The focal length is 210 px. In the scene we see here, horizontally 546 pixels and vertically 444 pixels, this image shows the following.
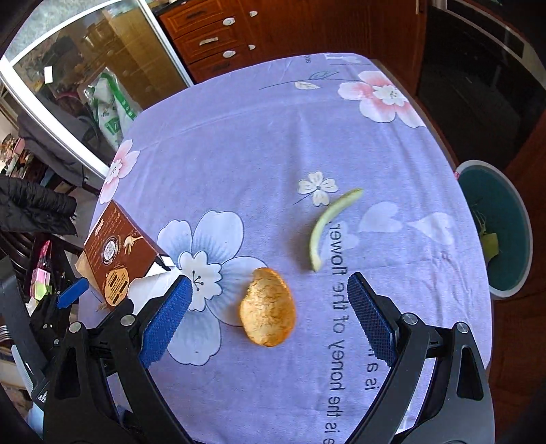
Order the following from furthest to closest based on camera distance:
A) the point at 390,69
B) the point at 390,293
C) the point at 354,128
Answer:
the point at 390,69 > the point at 354,128 > the point at 390,293

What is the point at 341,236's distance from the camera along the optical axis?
0.610 feet

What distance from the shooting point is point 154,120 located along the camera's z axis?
0.379m

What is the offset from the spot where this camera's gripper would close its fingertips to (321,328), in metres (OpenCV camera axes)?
(0.043, 0.056, 0.028)

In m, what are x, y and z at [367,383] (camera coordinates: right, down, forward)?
(0.084, 0.141, 0.124)

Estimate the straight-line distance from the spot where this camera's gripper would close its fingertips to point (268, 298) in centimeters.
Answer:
5.7

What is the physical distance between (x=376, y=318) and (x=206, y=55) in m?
1.473

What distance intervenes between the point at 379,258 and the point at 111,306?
296mm

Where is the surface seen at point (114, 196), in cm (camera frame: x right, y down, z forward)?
(-28.7, -4.2, 30.7)

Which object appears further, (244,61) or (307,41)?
(244,61)

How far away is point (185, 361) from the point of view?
0.550 ft

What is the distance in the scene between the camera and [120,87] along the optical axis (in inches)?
26.46

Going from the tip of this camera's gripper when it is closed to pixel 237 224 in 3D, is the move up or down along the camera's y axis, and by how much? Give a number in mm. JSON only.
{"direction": "up", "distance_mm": 31}

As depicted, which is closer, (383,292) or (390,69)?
(383,292)

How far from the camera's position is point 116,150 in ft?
3.021

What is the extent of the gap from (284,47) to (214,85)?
39.29 inches

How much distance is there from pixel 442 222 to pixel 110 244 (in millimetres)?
403

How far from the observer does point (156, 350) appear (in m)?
0.067

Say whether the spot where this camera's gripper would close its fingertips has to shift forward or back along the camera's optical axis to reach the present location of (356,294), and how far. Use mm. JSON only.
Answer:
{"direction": "back", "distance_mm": 30}

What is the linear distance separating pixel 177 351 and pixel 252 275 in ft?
0.396

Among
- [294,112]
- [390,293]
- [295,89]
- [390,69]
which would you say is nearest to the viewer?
[390,293]

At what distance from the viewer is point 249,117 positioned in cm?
28.9

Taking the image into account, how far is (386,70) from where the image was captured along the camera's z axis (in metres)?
0.914

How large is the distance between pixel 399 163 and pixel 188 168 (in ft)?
0.898

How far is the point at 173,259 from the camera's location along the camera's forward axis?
0.219 m

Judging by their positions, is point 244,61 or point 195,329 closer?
point 195,329

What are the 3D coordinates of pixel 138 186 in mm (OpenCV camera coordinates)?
(-215, -54, 293)
